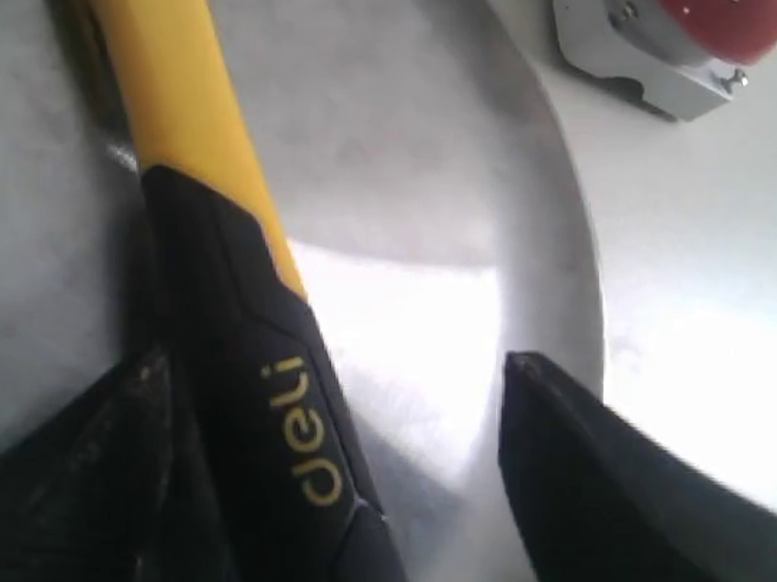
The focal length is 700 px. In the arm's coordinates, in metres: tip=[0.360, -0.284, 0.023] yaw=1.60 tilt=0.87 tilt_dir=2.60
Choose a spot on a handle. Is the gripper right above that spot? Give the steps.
Handle: pixel (185, 118)
Spot straight below the gripper: (320, 405)
Error right in the image ≈ -0.023 m
Error up in the image ≈ 0.057 m
Image right, in the arm's axes = (cos(yaw), sin(yaw)) = (cos(1.60), sin(1.60)) = (-0.029, 1.000)
Image up, in the arm's axes = (-sin(yaw), cos(yaw)) = (-1.000, -0.029)
Move = error right × image right + error up × image up = -0.023 × (-0.029, 1.000) + 0.057 × (-1.000, -0.029) = (-0.056, -0.025) m
Goal = tip + move = (0.360, -0.284) + (-0.056, -0.025) = (0.304, -0.309) m
Distance to move = √((-0.056)² + (-0.025)²) = 0.061 m
Lined up (within 0.02 m)? 0.061 ≥ 0.02, so no
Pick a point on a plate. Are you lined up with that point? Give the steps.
Plate: pixel (436, 177)
Spot straight below the gripper: (320, 405)
Error right in the image ≈ 0.062 m
Error up in the image ≈ 0.070 m
Image right, in the arm's axes = (cos(yaw), sin(yaw)) = (cos(1.60), sin(1.60)) = (-0.029, 1.000)
Image up, in the arm's axes = (-sin(yaw), cos(yaw)) = (-1.000, -0.029)
Move = error right × image right + error up × image up = 0.062 × (-0.029, 1.000) + 0.070 × (-1.000, -0.029) = (-0.072, 0.060) m
Goal = tip + move = (0.360, -0.284) + (-0.072, 0.060) = (0.288, -0.224) m
Distance to move = √((-0.072)² + 0.060²) = 0.094 m
Lined up (within 0.02 m)? 0.094 ≥ 0.02, so no
